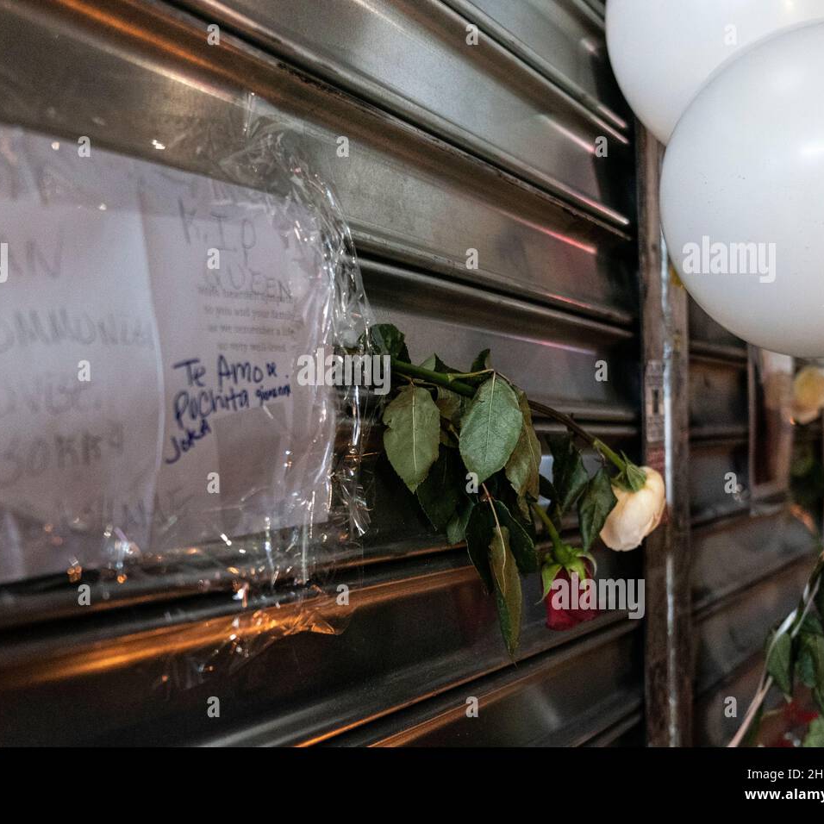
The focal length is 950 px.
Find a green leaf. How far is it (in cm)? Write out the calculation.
Location: (507, 588)
Endpoints: (499, 527), (515, 656)
Span in pixels = √((515 - 499)² + (656 - 527)²) = 130 px
True span ≈ 7.2 cm
Depth = focal length · true span / span in pixels = 950 · 7.2 / 130 = 52.6 cm
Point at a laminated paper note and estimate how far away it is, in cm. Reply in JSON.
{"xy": [70, 352], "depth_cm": 40.9}
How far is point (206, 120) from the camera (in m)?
0.50
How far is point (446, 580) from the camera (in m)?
0.66
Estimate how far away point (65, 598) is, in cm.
44.0
